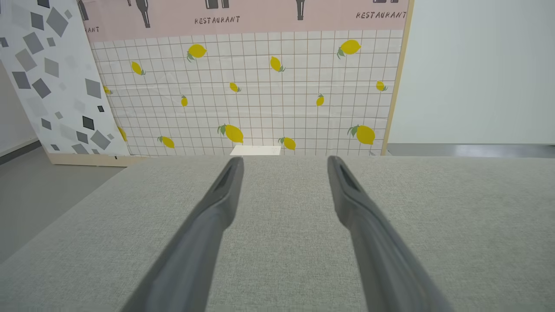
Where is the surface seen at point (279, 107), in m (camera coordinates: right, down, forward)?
(0.020, -0.173, 0.915)

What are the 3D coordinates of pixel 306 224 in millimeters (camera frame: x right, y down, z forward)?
(41, 99, 273)

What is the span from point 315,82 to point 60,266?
84.9 cm

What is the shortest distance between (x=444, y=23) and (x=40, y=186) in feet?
6.744

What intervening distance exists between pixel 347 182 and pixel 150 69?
103.1cm

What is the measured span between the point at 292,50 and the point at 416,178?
64.5 cm

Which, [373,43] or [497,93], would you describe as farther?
[497,93]

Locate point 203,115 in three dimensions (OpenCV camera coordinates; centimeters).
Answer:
(-32.2, -14.9, 96.4)

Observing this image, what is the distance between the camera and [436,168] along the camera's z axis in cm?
38.7

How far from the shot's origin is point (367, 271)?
0.235 feet

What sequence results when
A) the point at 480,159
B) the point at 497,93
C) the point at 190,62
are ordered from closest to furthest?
the point at 480,159 → the point at 190,62 → the point at 497,93

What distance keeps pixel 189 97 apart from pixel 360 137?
2.545 ft

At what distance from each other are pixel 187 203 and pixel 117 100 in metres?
0.934

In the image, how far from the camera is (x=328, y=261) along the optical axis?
22.4cm

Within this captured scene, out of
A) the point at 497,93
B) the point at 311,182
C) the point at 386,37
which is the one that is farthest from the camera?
the point at 497,93

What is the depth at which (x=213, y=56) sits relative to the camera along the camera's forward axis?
0.847 metres

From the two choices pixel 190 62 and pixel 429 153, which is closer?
pixel 190 62

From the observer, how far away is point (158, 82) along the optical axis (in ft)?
3.006

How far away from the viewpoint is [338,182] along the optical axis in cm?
10.3

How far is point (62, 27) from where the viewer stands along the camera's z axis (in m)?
0.838

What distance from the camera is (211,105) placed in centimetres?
94.1

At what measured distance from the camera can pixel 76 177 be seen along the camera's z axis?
3.580 feet

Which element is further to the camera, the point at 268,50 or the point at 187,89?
the point at 187,89
